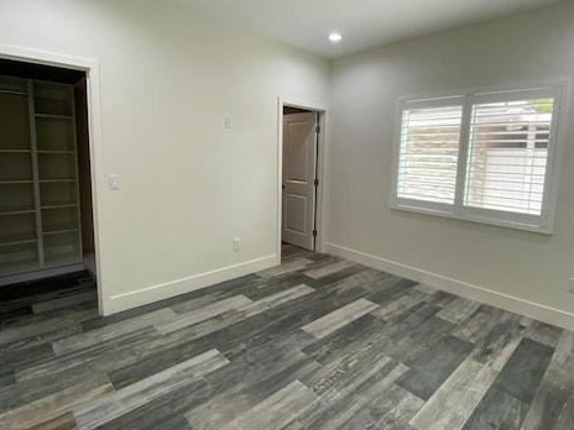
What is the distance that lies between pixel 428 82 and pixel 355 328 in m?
2.72

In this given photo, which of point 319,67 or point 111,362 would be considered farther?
point 319,67

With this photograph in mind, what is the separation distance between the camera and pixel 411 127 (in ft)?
12.2

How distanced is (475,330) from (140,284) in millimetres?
3112

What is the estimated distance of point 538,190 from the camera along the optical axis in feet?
9.12

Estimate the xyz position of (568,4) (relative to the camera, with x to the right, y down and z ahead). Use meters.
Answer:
(2.37, -1.78, 2.45)

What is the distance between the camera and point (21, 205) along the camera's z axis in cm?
417

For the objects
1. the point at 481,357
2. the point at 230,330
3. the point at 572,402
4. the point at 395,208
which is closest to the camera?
the point at 572,402

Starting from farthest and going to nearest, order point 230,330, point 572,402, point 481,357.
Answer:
1. point 230,330
2. point 481,357
3. point 572,402

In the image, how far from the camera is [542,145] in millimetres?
2711

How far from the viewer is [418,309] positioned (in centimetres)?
321

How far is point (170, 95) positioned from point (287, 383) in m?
2.70

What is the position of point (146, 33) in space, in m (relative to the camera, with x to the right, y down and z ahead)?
(-1.25, -1.64, 3.05)

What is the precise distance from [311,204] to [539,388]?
346 centimetres

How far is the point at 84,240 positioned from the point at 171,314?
6.49 feet

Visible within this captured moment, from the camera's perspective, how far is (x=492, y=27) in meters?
2.92

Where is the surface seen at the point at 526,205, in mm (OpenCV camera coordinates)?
(2243, -86, 2880)

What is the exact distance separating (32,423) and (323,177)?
3.76m

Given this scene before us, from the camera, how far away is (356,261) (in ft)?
15.1

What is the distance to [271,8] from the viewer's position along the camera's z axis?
9.92ft

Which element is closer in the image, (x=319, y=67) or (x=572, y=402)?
(x=572, y=402)

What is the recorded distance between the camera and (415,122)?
3.68 metres

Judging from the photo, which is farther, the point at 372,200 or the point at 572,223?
the point at 372,200
